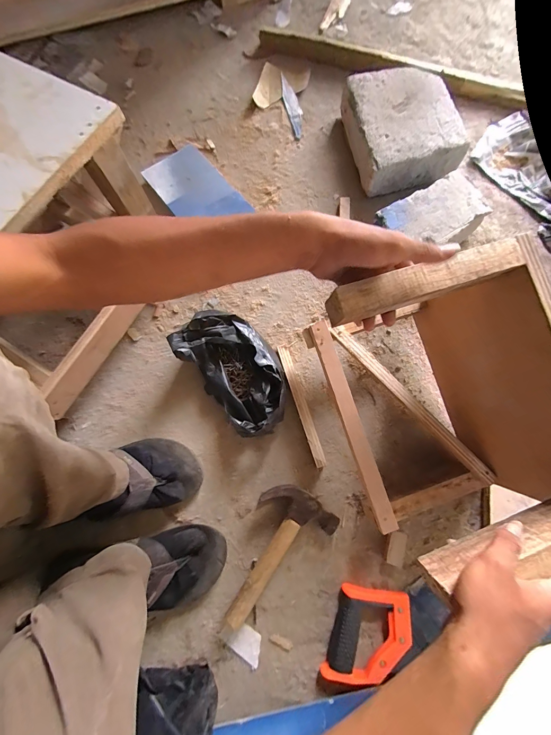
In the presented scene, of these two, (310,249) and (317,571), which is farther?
(317,571)

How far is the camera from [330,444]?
1.712 ft

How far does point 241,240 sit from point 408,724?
40.8 centimetres

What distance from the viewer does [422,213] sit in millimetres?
540

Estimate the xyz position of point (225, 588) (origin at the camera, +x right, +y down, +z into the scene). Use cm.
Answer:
(-8.0, 35.4, 47.5)

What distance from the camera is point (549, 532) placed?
0.293 meters

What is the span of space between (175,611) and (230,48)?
118.4 cm

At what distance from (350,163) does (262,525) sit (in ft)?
2.494

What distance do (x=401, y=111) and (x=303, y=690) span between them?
1.030m

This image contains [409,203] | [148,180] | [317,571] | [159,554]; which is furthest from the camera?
[148,180]

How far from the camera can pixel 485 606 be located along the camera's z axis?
0.796 ft

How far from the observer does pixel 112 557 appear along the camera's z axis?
1.207 ft

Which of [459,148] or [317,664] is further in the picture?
[459,148]

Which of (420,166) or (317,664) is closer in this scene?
(317,664)

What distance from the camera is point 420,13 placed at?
754 millimetres

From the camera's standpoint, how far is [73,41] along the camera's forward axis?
726 mm

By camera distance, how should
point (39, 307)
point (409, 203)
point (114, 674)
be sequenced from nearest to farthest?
point (114, 674)
point (39, 307)
point (409, 203)

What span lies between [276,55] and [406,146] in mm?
420

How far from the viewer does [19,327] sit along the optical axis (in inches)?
22.89

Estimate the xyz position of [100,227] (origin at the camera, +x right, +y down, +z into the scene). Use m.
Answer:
(-0.155, -0.124, 0.263)

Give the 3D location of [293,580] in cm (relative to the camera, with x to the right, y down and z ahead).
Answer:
(3.0, 34.4, 47.9)

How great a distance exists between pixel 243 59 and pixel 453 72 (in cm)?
48.5

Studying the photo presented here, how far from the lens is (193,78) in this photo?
70.3cm
